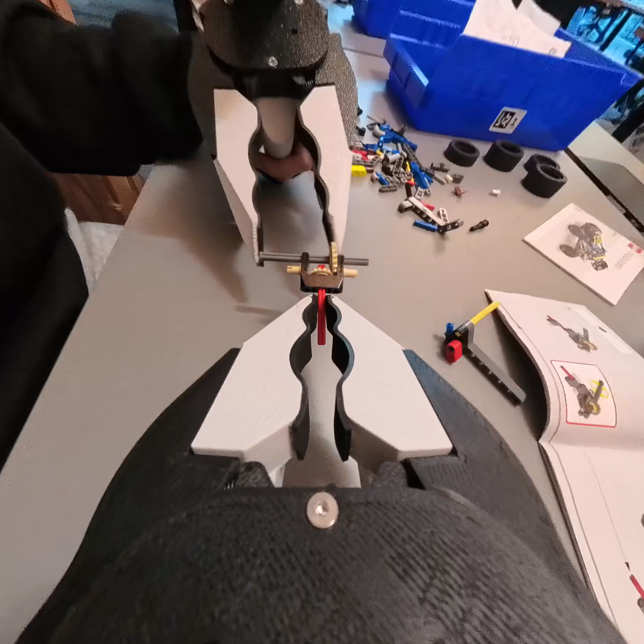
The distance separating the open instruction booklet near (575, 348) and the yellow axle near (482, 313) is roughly 7.3 cm.
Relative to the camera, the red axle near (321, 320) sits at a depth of 13.8 cm.
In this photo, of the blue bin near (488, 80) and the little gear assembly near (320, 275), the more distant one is the blue bin.
